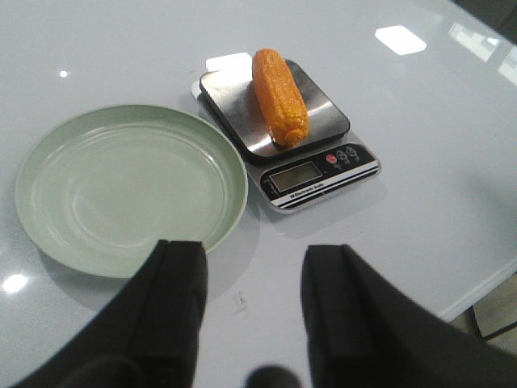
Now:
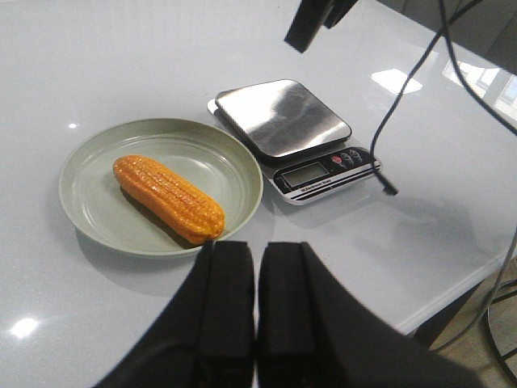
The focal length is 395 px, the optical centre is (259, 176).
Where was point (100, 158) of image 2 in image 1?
[66, 152]
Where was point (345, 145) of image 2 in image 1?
[341, 142]
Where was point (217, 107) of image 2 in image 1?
[201, 92]
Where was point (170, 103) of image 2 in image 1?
[150, 83]
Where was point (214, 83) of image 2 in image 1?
[200, 57]
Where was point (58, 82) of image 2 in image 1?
[24, 55]
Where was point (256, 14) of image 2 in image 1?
out of view
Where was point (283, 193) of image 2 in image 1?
[270, 200]
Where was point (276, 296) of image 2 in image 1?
on the gripper
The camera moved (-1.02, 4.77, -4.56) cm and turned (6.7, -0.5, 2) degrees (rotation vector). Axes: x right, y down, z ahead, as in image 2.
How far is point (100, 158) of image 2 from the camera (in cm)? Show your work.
Same point in image 1: (66, 152)
Lens distortion: small
With the camera's turn undone = (66, 152) rotated by (-6.7, 0.5, -2) degrees = (70, 205)
Parallax in y = 205 - 158 = 47 px
Pixels from centre = 205 - 176 = 29 px
Depth = (focal length * move down - pixels from centre * move ahead) / parallax = (395 * 4.77 - 29 * (-4.56)) / 47 = (1884.15 - (-132.24)) / 47 = 2016.39 / 47 = 42.9 cm
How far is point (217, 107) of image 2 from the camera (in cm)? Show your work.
Same point in image 1: (201, 92)
Lens distortion: small
With the camera's turn undone = (201, 92) rotated by (-6.7, 0.5, -2) degrees = (203, 141)
Parallax in y = 141 - 107 = 34 px
Pixels from centre = 141 - 176 = -35 px
Depth = (focal length * move down - pixels from centre * move ahead) / parallax = (395 * 4.77 - (-35) * (-4.56)) / 34 = (1884.15 - 159.6) / 34 = 1724.55 / 34 = 50.7 cm
